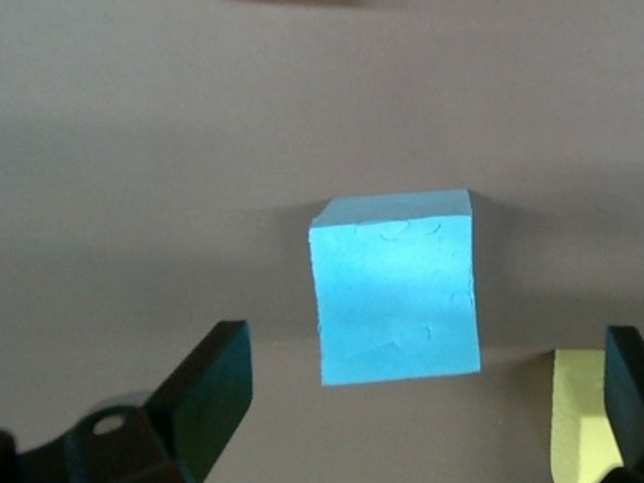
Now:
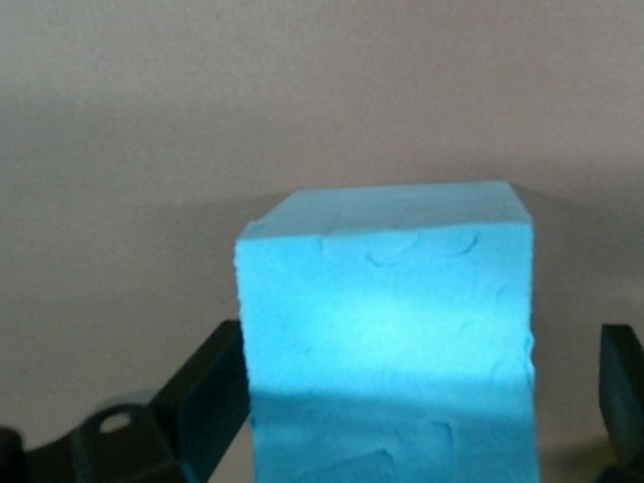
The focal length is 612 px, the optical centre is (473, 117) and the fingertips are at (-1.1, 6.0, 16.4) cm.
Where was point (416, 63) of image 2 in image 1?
[407, 115]
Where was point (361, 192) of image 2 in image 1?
[374, 198]
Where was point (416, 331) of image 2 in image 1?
[409, 276]
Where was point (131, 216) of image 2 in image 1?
[233, 216]
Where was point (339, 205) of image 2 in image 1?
[362, 206]
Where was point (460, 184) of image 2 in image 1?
[436, 192]
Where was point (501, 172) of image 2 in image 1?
[463, 183]
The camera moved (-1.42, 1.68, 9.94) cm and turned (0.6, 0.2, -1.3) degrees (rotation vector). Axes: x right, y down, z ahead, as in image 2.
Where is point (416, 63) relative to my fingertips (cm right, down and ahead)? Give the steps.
Match in image 1: (407, 115)
Lens distortion: small
Corrected for the turn = (407, 115) rotated by (-0.6, -0.2, 1.3) degrees = (405, 120)
Parallax in y = 120 - 63 = 57 px
Pixels from centre = 120 - 117 = 3 px
Depth = (focal length × move down - pixels from centre × move ahead) / parallax = (612 × 1.68 - 3 × 9.94) / 57 = (1028.16 - 29.82) / 57 = 998.34 / 57 = 17.5 cm
Right of the camera = (x - centre x) × depth / focal length = (416 - 473) × 17.5 / 612 = -1.6 cm
Down from the camera = (y - centre y) × depth / focal length = (63 - 117) × 17.5 / 612 = -1.5 cm
From the fingertips = (right, down, depth) - fingertips = (-1.6, -1.5, 17.5) - (-1.1, 6.0, 16.4) = (-0.5, -7.5, 1.1) cm
Between the fingers? no
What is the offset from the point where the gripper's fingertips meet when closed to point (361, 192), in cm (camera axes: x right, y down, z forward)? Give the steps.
Match in image 1: (374, 198)
Lens distortion: small, but the point shifts too little to triangulate reliably
Depth ≈ 16.9 cm
Right of the camera = (x - centre x) × depth / focal length = (361 - 473) × 16.9 / 612 = -3.1 cm
Down from the camera = (y - centre y) × depth / focal length = (192 - 117) × 16.9 / 612 = 2.1 cm
From the fingertips = (right, down, depth) - fingertips = (-3.1, 2.1, 16.9) - (-1.1, 6.0, 16.4) = (-2.0, -3.9, 0.5) cm
Between the fingers? no
